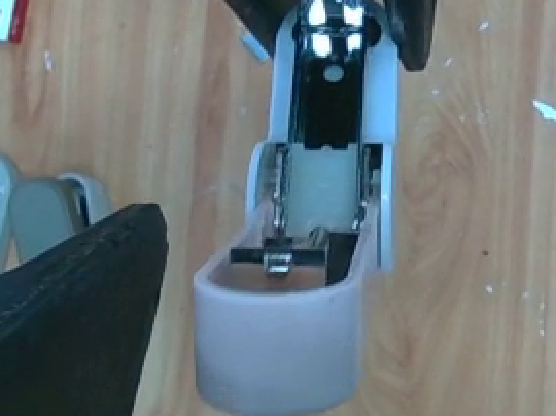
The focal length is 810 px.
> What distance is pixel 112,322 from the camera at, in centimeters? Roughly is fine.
13 centimeters
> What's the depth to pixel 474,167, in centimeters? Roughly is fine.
33 centimeters
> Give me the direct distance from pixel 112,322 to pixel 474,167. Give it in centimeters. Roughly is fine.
23 centimeters
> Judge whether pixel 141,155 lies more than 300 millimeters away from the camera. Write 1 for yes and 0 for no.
1
